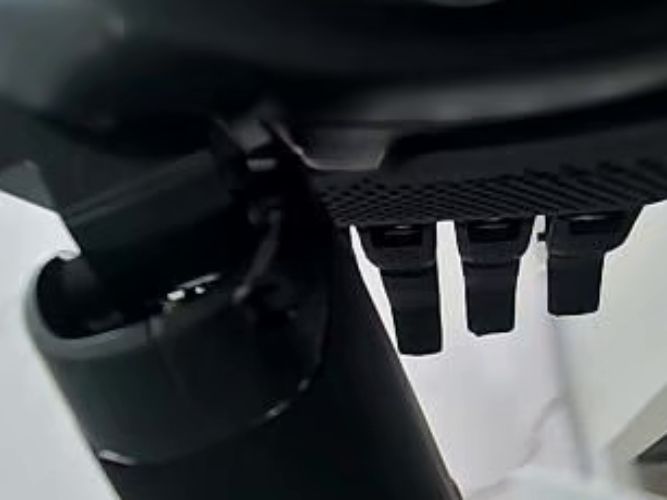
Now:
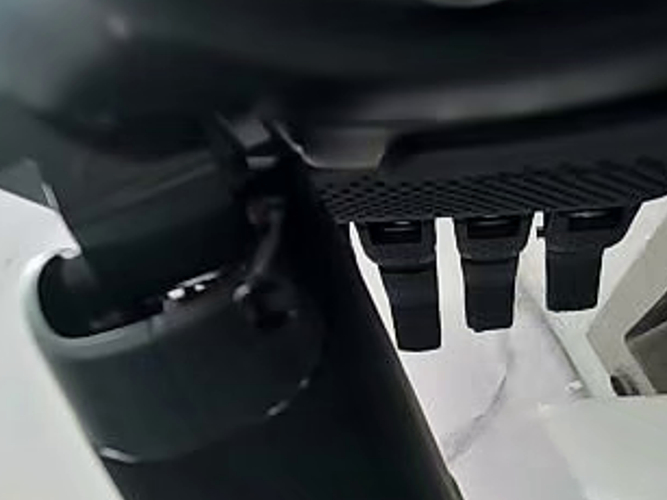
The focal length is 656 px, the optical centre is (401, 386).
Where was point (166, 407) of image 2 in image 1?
on the gripper
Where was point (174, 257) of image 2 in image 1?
on the gripper
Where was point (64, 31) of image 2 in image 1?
on the gripper
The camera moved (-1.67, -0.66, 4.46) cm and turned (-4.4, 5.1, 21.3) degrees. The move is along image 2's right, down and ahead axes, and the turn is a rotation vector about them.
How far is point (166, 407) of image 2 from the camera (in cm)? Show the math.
In image 1: it moves with the camera, so can't triangulate
Depth by eye ≈ 6.2 cm
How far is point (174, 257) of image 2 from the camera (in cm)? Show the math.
In image 1: it moves with the camera, so can't triangulate
Depth by eye ≈ 6.0 cm
